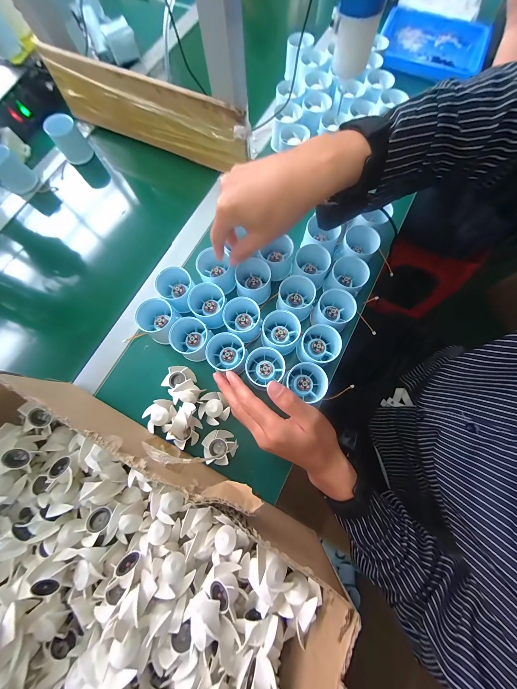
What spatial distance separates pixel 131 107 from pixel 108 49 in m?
0.29

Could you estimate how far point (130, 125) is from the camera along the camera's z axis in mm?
433

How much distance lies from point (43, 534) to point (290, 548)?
26.5cm

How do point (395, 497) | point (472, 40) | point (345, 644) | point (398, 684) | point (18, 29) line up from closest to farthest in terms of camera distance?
1. point (345, 644)
2. point (395, 497)
3. point (18, 29)
4. point (472, 40)
5. point (398, 684)

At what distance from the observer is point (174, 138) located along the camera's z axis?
41.3 centimetres

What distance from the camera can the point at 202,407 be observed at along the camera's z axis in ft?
1.05

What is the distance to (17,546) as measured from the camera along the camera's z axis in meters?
0.23

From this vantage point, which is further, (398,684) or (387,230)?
(398,684)

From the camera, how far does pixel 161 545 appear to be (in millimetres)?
254

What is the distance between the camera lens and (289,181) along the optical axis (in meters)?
0.21

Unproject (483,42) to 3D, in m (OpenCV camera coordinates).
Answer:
(0.491, -0.660, 0.497)

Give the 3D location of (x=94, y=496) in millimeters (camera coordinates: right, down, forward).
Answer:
(-184, 170, 254)

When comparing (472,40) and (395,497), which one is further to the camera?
(472,40)

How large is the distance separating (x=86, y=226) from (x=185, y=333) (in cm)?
213.5

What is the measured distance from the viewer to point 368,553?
10.72 inches

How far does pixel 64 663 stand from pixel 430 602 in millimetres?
386

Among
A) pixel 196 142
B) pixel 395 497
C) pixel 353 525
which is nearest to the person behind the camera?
pixel 353 525

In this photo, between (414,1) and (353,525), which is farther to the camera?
(414,1)

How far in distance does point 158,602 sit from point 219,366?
0.825ft

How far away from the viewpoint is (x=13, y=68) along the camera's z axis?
0.46 meters

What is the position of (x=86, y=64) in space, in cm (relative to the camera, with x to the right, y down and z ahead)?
(-28.6, -46.6, 37.9)

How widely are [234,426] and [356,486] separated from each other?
16.7cm

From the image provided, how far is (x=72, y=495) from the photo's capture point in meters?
0.26
